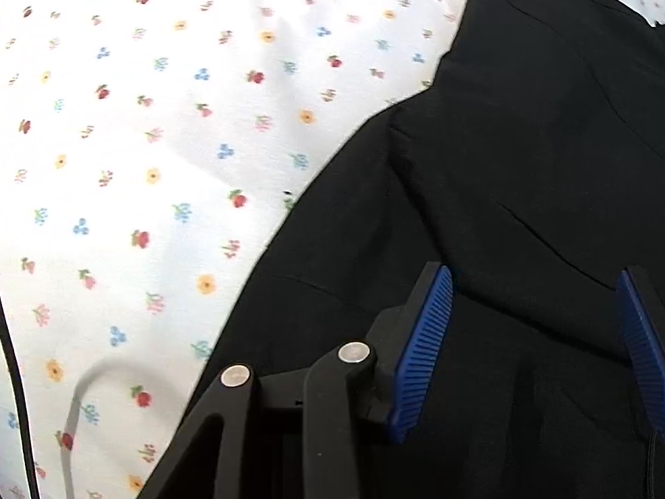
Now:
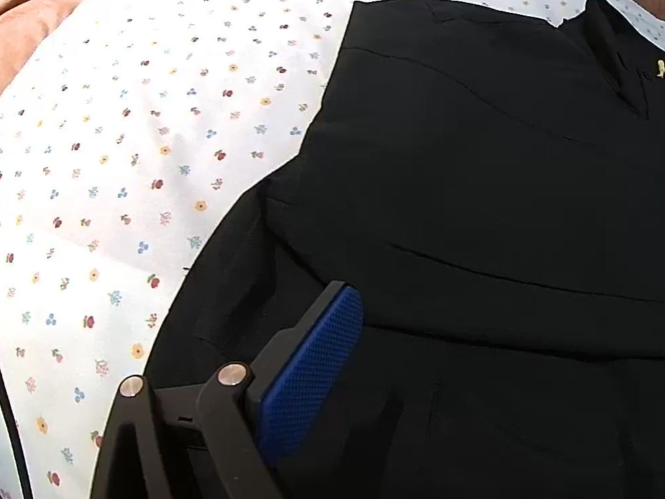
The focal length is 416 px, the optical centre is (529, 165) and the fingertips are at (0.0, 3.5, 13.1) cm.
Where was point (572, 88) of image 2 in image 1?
[661, 95]
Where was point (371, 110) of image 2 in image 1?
[506, 64]
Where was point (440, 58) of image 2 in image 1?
[566, 29]
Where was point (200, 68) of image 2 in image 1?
out of view
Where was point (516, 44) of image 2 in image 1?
[621, 35]
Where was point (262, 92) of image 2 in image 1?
[385, 2]
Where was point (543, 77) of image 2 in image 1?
[641, 77]
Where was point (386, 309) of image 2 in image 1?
[496, 284]
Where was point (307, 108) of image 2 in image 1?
[432, 36]
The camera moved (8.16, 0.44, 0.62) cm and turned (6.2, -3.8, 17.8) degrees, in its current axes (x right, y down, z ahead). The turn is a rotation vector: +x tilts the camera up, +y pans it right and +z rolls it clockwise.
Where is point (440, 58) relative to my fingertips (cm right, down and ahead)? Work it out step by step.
Same point in image 1: (566, 29)
Lens distortion: small
With the camera's turn undone = (566, 29) rotated by (-6.2, 3.8, -17.8) degrees = (556, 67)
Shift in x = 556 - 440 = 116 px
Pixels from centre = 556 - 529 = 27 px
Depth = (focal length * move right - pixels from centre * move ahead) / shift = (416 * 8.16 - 27 * 0.62) / 116 = (3394.56 - 16.74) / 116 = 3377.82 / 116 = 29.1 cm
Right of the camera ~ -6.5 cm
Down from the camera ~ -7.8 cm
From the fingertips = (right, down, depth) - fingertips = (-6.5, -7.8, 29.1) - (0.0, 3.5, 13.1) = (-6.5, -11.3, 16.0) cm
Between the fingers? no
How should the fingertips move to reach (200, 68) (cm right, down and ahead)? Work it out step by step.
Same point in image 1: out of view, so can't triangulate
Estimated depth ~ 20.8 cm
Right of the camera ~ -22.1 cm
Down from the camera ~ -6.5 cm
From the fingertips = (right, down, depth) - fingertips = (-22.1, -6.5, 20.8) - (0.0, 3.5, 13.1) = (-22.1, -10.0, 7.7) cm
Between the fingers? no
